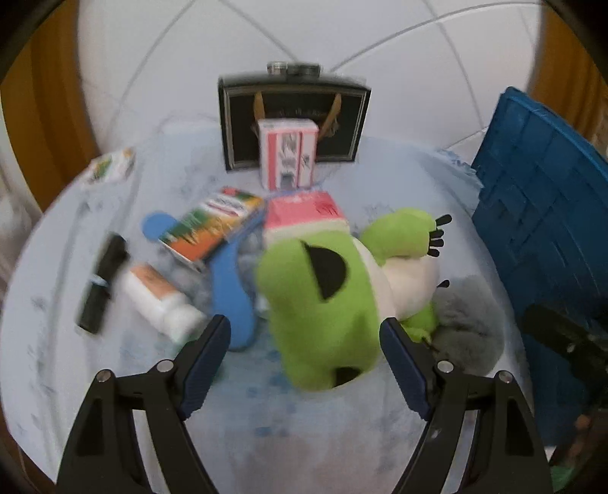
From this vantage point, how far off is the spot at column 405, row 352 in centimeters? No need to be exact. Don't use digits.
Eight centimetres.
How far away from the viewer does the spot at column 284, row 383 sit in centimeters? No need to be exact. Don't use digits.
Twenty-one centimetres.
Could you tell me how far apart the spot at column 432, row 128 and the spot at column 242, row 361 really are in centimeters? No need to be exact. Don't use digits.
Seventy-seven centimetres.
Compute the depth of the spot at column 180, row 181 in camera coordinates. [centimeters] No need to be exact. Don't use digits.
Forty centimetres.
